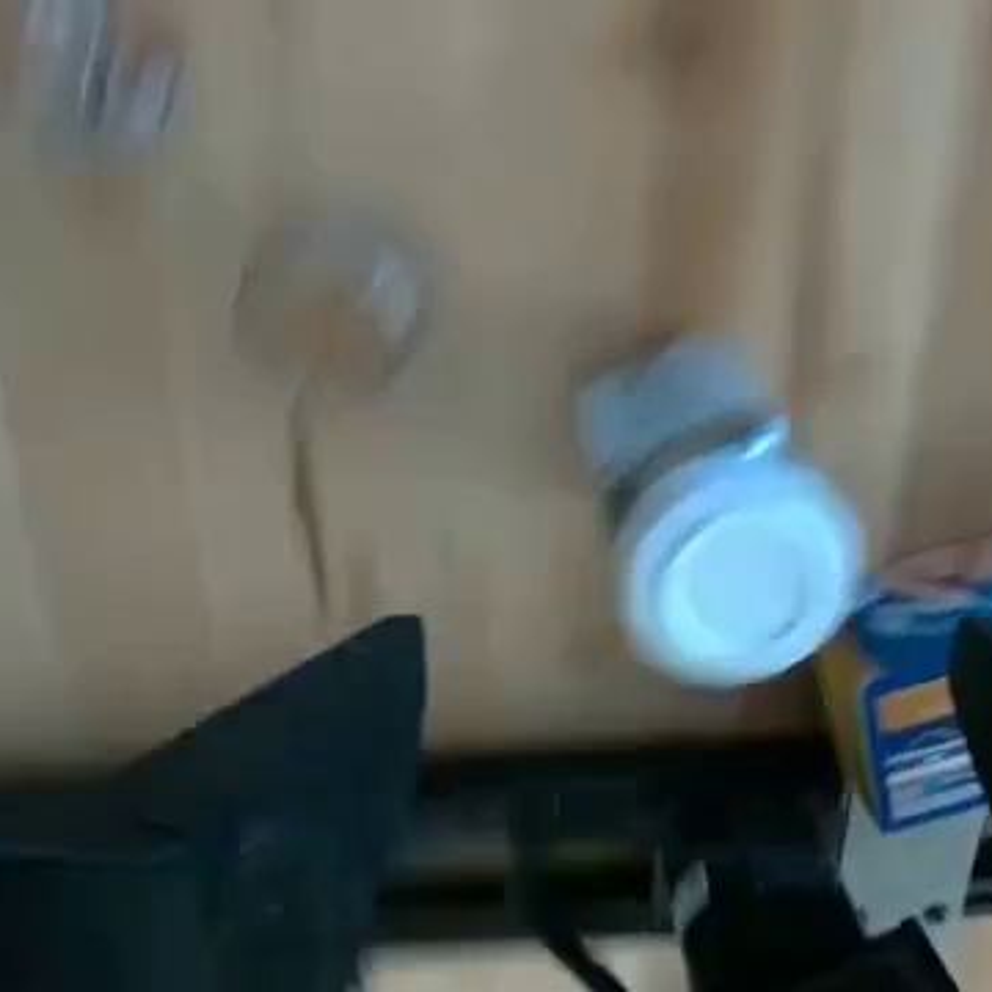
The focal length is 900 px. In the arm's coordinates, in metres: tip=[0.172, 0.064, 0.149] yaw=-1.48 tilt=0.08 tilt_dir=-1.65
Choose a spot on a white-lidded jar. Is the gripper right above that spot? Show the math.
White-lidded jar: pixel (737, 563)
Spot straight below the gripper: (620, 422)
Gap right in the picture ≈ 0.019 m
Gap up in the picture ≈ -0.015 m
Picture right, in the arm's axes = (cos(yaw), sin(yaw)) = (cos(-1.48), sin(-1.48)) = (0.091, -0.996)
Picture up, in the arm's axes = (-sin(yaw), cos(yaw)) = (0.996, 0.091)
Move = gap right × picture right + gap up × picture up = 0.019 × (0.091, -0.996) + (-0.015) × (0.996, 0.091) = (-0.013, -0.020) m
Target = tip + move = (0.172, 0.064) + (-0.013, -0.020) = (0.159, 0.044) m
Distance to move = √((-0.013)² + (-0.020)²) = 0.024 m
Lined up (within 0.02 m)? 0.024 ≥ 0.02, so no
